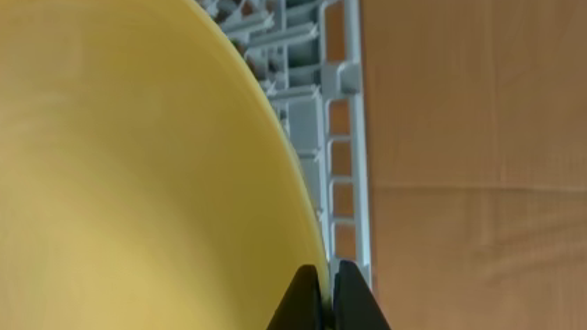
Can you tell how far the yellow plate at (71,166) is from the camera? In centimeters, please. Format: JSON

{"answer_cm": 14}

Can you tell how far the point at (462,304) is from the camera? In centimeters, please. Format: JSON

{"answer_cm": 52}

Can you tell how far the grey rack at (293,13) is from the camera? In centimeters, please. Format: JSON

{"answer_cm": 44}

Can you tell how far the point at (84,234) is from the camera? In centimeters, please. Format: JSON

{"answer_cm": 14}

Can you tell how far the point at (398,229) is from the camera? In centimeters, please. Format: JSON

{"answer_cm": 58}

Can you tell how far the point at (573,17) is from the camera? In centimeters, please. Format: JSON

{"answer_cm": 42}

